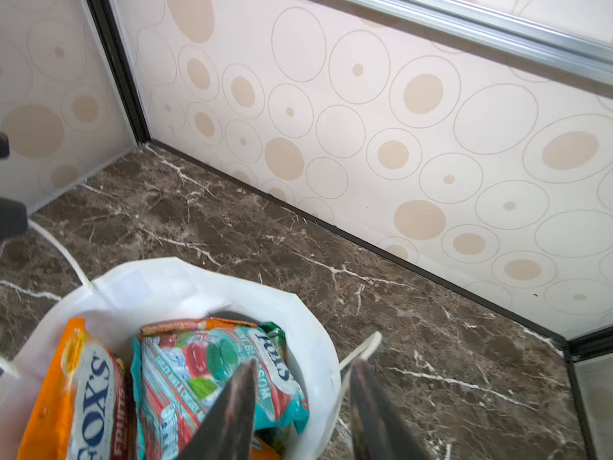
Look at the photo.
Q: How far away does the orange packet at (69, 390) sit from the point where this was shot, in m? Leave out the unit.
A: 0.185
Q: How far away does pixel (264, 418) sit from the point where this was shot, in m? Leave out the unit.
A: 0.226
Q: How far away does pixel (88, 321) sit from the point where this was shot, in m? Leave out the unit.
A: 0.216
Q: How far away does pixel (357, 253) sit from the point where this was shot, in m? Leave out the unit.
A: 0.608
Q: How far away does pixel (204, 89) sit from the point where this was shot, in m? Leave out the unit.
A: 0.574
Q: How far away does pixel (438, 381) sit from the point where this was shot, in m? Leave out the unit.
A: 0.469
